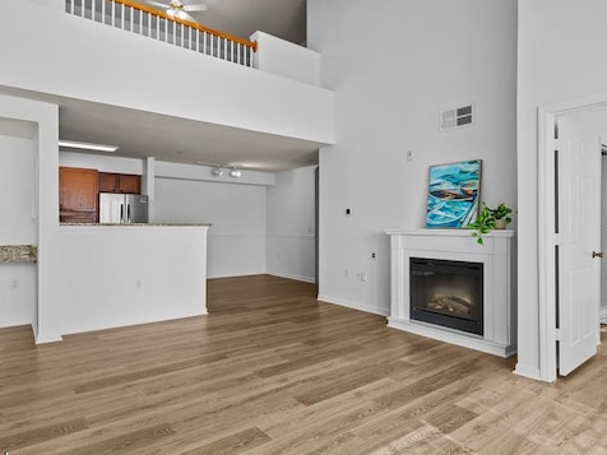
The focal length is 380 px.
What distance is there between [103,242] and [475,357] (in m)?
4.24

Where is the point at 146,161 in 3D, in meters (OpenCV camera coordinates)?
(-3.16, -1.34, 7.51)

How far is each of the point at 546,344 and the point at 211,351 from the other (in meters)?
2.96

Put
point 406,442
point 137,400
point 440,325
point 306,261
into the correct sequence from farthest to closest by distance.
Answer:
point 306,261 > point 440,325 > point 137,400 > point 406,442

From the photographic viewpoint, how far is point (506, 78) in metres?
4.19

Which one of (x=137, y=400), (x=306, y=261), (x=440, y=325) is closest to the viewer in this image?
(x=137, y=400)

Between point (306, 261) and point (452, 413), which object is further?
point (306, 261)

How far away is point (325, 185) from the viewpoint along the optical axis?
625 cm

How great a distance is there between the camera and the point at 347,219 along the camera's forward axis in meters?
5.96

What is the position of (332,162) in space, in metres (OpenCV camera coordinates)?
(0.45, -1.05, 6.14)

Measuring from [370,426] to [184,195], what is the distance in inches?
294

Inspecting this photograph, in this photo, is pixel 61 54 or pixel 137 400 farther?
pixel 61 54

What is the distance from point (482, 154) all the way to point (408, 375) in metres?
2.62

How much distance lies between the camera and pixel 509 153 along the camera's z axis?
165 inches

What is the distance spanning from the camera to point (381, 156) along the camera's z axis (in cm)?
544

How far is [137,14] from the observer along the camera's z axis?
6.93m

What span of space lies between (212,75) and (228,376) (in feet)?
11.6

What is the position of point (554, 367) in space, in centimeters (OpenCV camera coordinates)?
(204, 114, 329)

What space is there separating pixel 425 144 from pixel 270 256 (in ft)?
19.4

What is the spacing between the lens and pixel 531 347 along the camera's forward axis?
338 centimetres

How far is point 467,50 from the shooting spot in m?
4.53

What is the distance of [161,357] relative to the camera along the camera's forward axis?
143 inches

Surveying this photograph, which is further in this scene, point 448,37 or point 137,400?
point 448,37
